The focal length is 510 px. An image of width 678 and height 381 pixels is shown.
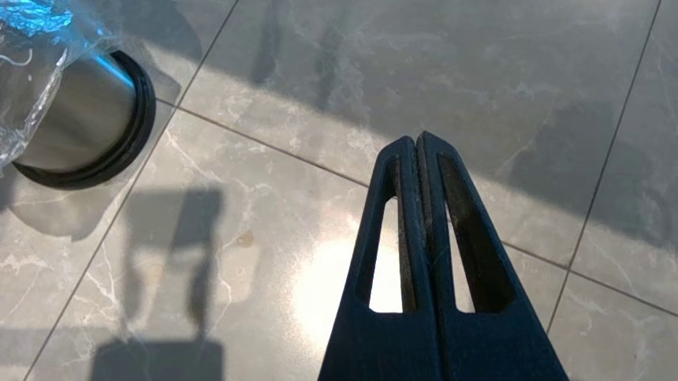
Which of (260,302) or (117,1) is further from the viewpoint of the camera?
(117,1)

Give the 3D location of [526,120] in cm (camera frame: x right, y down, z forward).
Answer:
(25.4, -9.4, 66.7)

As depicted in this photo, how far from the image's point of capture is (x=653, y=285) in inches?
23.54

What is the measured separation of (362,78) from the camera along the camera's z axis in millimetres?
714

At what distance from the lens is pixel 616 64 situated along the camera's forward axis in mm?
666

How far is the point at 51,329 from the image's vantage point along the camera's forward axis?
692 mm

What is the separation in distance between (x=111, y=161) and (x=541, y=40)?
0.619 meters

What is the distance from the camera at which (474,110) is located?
68.1 centimetres

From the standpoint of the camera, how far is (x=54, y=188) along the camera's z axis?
733 millimetres

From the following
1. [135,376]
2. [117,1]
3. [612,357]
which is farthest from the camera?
[117,1]

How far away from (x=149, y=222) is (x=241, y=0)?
351 mm

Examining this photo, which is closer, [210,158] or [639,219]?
[639,219]

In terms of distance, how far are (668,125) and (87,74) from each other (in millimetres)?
738

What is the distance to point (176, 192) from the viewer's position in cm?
71.3

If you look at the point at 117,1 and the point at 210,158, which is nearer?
the point at 210,158

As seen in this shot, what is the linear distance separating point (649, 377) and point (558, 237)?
0.626ft

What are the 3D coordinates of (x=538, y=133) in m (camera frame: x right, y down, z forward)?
(0.268, -0.075, 0.660)

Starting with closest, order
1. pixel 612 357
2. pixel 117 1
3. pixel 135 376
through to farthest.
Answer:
pixel 612 357, pixel 135 376, pixel 117 1

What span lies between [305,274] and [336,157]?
0.161 meters

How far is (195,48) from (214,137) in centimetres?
14.4

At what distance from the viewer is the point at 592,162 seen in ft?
2.102

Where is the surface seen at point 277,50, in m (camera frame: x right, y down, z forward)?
(-0.087, -0.204, 0.741)

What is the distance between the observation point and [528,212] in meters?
0.638
